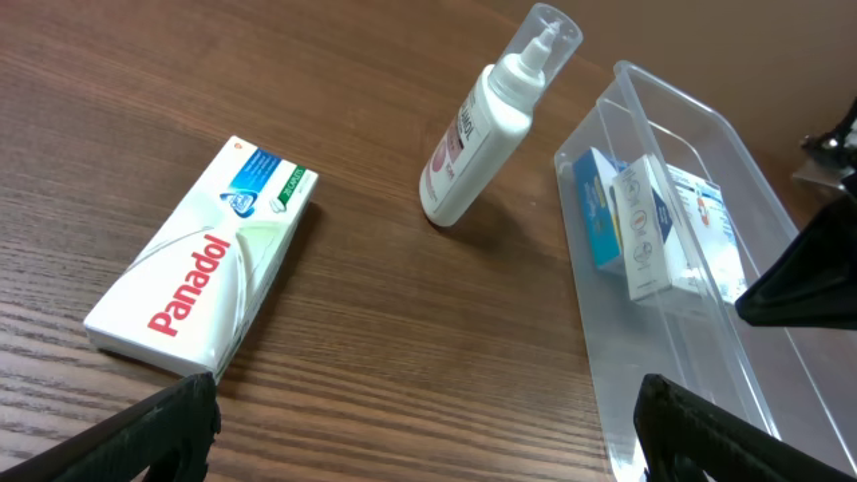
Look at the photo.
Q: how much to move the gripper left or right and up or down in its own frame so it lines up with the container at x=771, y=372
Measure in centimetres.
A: 23.0 centimetres right / 13.4 centimetres down
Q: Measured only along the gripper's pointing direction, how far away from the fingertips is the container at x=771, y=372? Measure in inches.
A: 5.9 inches
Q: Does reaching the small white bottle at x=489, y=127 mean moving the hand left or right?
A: Right
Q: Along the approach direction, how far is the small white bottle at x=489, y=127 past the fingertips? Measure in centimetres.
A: 16.6 centimetres
